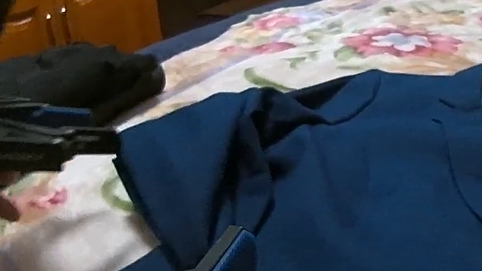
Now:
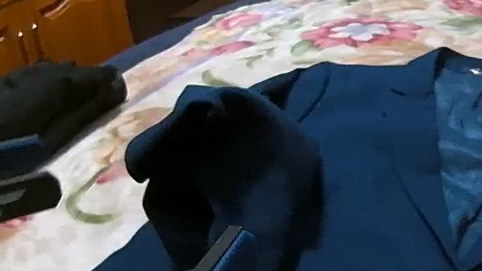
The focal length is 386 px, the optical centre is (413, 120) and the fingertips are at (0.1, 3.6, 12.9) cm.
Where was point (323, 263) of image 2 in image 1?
[377, 262]
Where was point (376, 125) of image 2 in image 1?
[430, 133]
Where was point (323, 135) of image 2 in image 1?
[376, 140]
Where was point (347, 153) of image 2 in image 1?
[401, 158]
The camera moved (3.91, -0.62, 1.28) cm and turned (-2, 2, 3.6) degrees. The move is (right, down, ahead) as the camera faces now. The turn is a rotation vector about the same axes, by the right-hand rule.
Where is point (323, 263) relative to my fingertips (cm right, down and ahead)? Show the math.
In image 1: (377, 262)
Lens distortion: too large to triangulate
Estimated depth ≈ 21.2 cm
Right of the camera ≈ -5.3 cm
Down from the camera ≈ 8.5 cm
Offset = (right, down, depth) − fingertips = (-5.3, 8.5, 21.2) − (0.1, 3.6, 12.9) = (-5.4, 4.9, 8.3) cm
Between the fingers? no
